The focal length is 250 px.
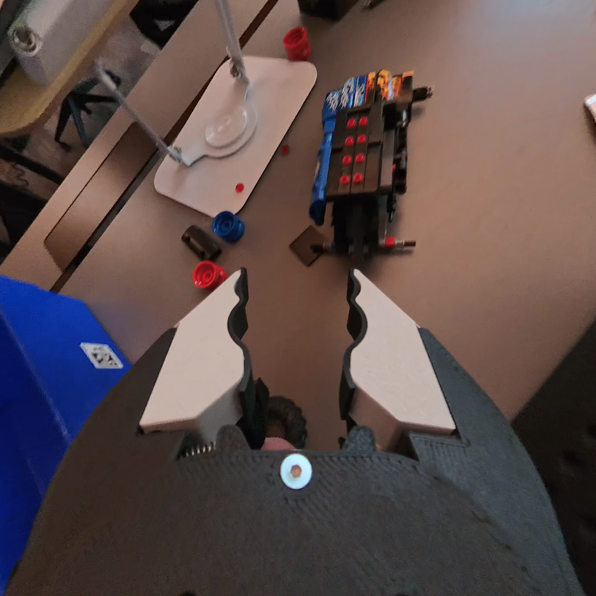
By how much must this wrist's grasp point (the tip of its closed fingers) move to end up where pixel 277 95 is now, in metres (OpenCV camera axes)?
(-0.026, -0.240, 0.164)

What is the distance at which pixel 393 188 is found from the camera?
0.191 metres

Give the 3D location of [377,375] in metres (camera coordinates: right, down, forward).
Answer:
(0.023, 0.023, 0.073)

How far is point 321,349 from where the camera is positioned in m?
0.231

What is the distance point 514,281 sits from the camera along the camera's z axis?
0.637 feet

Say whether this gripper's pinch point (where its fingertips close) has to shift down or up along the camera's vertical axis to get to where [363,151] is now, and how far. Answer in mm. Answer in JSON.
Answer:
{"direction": "up", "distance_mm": 80}

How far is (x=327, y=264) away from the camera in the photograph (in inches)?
9.75

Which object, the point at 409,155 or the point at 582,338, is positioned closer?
the point at 582,338

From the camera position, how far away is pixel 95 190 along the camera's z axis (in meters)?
0.403

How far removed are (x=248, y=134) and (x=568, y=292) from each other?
0.350 metres

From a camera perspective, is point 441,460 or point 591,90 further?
point 591,90

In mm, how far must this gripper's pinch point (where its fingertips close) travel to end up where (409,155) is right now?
192

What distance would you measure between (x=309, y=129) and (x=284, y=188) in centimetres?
7.8

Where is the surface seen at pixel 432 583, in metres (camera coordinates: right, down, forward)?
(0.020, 0.042, 0.037)

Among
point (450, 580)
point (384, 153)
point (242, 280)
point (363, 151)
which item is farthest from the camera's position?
point (384, 153)

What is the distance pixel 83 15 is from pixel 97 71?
3.9cm

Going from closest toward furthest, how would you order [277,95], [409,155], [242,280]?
[242,280], [409,155], [277,95]

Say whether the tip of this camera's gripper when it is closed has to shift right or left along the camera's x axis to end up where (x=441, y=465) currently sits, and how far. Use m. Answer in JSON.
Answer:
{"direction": "right", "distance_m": 0.030}

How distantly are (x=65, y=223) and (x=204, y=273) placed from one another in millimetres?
322

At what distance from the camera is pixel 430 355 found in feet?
0.262

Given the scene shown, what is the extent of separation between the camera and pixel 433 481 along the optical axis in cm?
4.8

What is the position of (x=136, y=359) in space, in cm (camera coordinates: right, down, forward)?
(-19.4, 7.4, 29.9)

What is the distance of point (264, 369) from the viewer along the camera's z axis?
24.4 centimetres

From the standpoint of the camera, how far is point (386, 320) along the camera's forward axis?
0.311ft

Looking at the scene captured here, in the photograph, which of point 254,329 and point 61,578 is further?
point 254,329

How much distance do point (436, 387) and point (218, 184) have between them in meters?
0.327

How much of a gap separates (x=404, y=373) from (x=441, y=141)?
260mm
